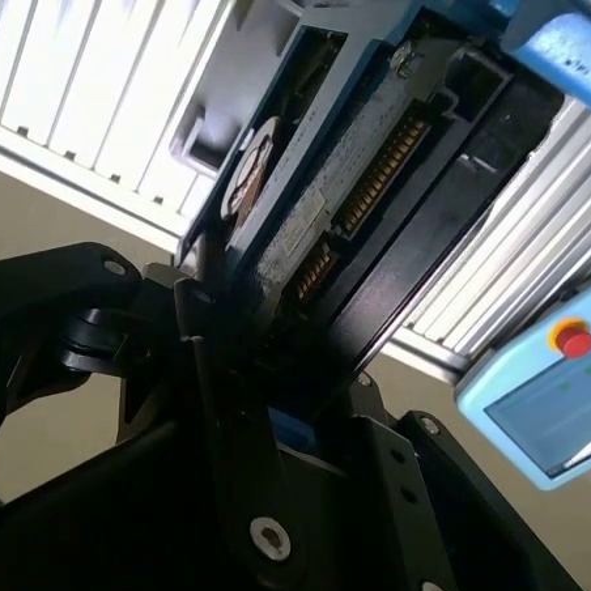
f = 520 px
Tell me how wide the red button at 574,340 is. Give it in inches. Best guess: 1.2 in.
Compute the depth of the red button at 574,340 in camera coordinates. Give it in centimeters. 47.5 cm.
